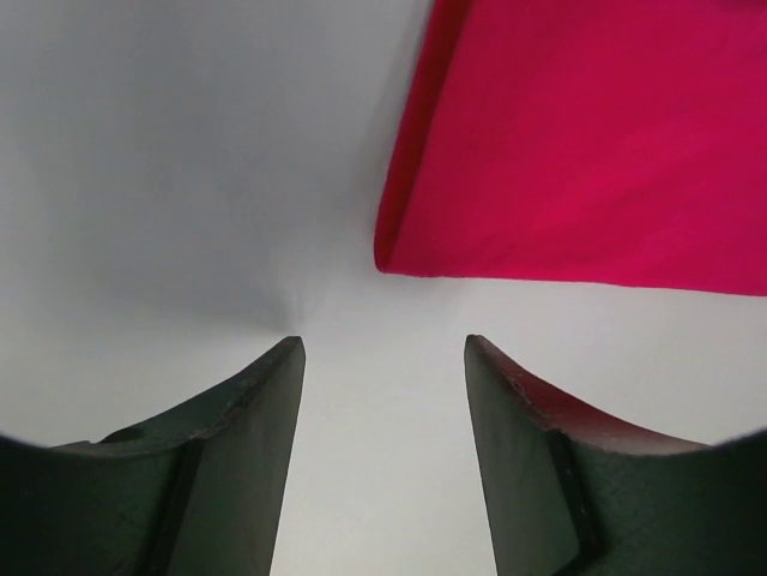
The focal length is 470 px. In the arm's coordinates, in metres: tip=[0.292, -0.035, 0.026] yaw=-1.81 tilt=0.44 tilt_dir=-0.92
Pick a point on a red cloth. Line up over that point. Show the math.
Red cloth: pixel (581, 143)
Going straight down, the gripper lands at: (369, 318)
Gap right in the picture ≈ 0.067 m
Gap up in the picture ≈ 0.056 m
Picture right, in the arm's axes = (cos(yaw), sin(yaw)) = (cos(-1.81), sin(-1.81)) = (-0.237, -0.972)
Picture up, in the arm's axes = (-sin(yaw), cos(yaw)) = (0.972, -0.237)
Move = gap right × picture right + gap up × picture up = 0.067 × (-0.237, -0.972) + 0.056 × (0.972, -0.237) = (0.039, -0.078) m
New position = tip + move = (0.292, -0.035) + (0.039, -0.078) = (0.331, -0.113) m
Distance to move = √(0.039² + (-0.078)²) = 0.087 m
Already lined up (within 0.02 m)? 0.087 ≥ 0.02, so no
